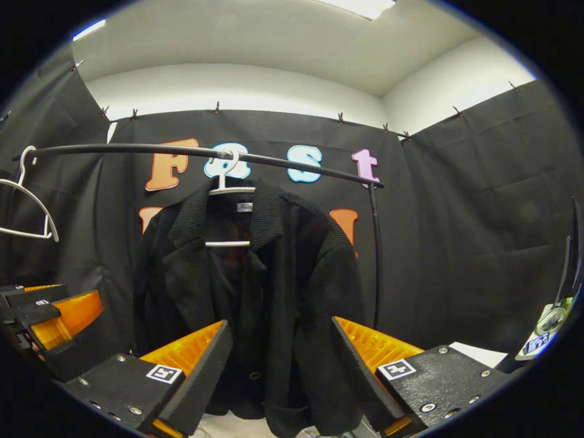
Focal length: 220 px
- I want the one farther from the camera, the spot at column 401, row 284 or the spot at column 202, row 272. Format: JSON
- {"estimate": "spot at column 401, row 284"}
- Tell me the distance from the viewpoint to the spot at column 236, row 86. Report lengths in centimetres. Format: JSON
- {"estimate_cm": 165.7}
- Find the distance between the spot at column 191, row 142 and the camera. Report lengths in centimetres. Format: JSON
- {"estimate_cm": 99.8}
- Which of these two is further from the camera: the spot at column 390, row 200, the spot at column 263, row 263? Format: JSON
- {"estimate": "spot at column 390, row 200"}
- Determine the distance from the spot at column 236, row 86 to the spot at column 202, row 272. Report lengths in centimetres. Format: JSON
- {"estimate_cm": 215.5}
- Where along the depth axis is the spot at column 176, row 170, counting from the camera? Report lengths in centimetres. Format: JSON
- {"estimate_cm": 94.4}
